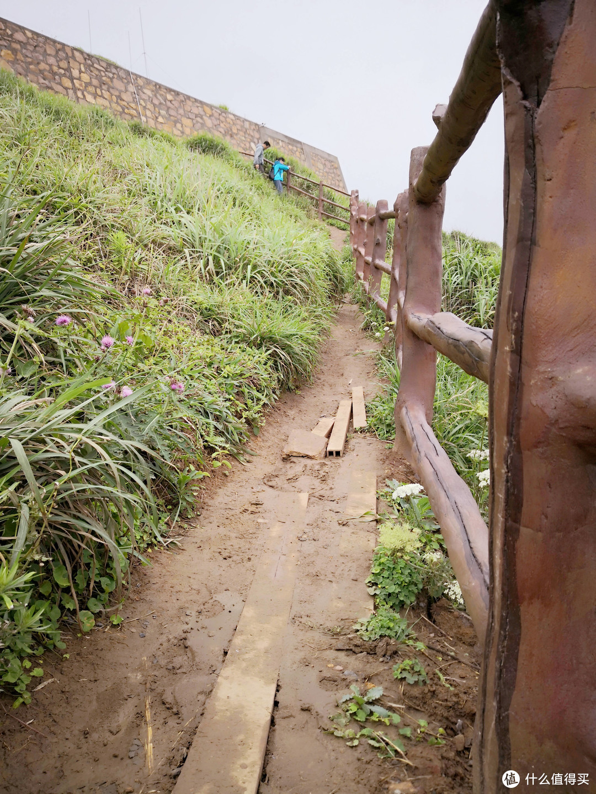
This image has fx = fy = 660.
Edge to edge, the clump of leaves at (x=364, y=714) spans 0.26 meters.
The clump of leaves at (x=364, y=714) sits 2.09 meters from the camera.
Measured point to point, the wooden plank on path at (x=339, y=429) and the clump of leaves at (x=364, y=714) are 2.01 meters apart.
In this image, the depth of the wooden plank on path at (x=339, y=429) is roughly 3.92 meters.
